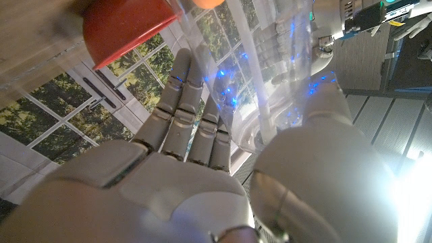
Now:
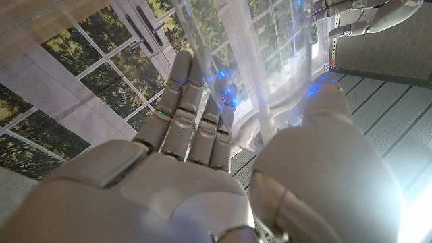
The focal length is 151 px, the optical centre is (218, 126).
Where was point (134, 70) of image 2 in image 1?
[96, 127]
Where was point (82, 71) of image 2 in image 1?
[34, 138]
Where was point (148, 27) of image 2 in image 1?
[108, 85]
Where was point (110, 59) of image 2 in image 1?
[68, 121]
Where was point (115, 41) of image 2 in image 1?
[73, 103]
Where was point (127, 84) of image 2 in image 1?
[89, 142]
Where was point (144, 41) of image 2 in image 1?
[105, 98]
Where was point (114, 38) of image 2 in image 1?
[71, 100]
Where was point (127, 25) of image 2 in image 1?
[85, 87]
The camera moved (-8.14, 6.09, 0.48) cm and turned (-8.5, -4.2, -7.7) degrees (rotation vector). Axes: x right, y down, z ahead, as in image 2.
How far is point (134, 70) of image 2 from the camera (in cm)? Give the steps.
Same point in image 1: (96, 127)
Lens distortion: small
Without the rotation = (96, 127) rotated by (8.5, 4.2, 7.7) degrees = (114, 90)
Shift in x = 114 - 134 = -20 px
Pixels from centre = 114 - 218 = -104 px
Depth = (focal length × move right - pixels from centre × move ahead) / shift = (151 × (-8.14) - (-104) × 0.48) / (-20) = (-1229.14 - (-49.92)) / (-20) = -1179.22 / (-20) = 59.0 cm
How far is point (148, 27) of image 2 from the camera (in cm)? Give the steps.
Same point in image 1: (108, 85)
Lens distortion: small, but non-square pixels can throw off triangulation
Depth by eye ≈ 55.4 cm
